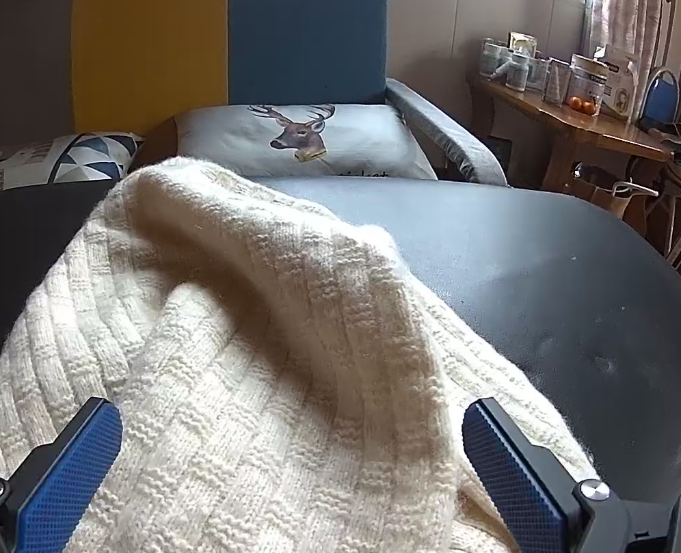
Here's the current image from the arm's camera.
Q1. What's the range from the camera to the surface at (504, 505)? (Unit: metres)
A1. Roughly 0.085 metres from the viewpoint.

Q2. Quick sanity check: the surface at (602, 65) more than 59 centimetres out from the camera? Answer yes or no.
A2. Yes.

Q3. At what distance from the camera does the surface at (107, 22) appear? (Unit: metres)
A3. It's 0.780 metres away.

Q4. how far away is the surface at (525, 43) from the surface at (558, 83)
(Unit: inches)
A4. Around 7.2 inches, point to point.

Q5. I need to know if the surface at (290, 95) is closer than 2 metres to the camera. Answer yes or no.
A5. Yes.

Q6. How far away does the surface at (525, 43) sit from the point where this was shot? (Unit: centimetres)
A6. Estimated at 116.5 centimetres.

